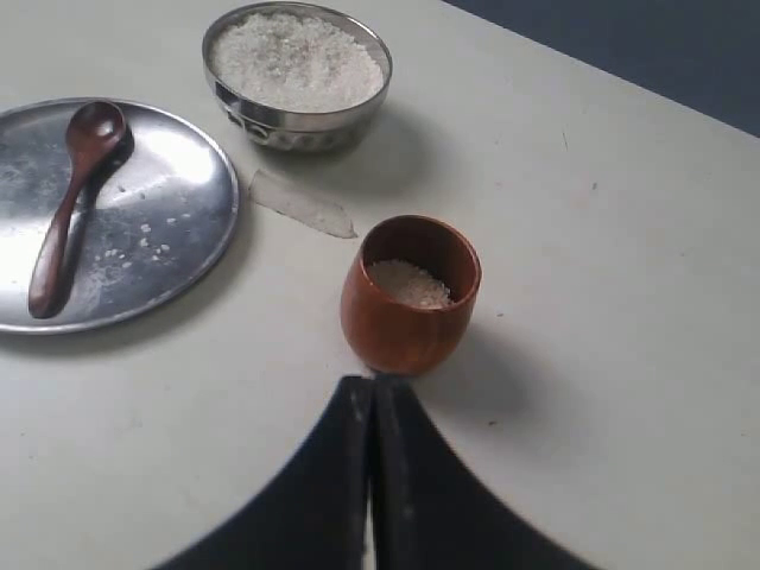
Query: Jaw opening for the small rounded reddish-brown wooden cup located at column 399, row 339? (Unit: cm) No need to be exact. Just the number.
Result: 7
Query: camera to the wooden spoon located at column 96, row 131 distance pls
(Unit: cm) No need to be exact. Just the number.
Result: 42
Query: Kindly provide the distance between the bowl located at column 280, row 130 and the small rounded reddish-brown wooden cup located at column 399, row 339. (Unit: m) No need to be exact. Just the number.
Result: 0.18
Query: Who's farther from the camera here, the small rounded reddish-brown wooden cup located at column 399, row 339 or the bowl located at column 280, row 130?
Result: bowl
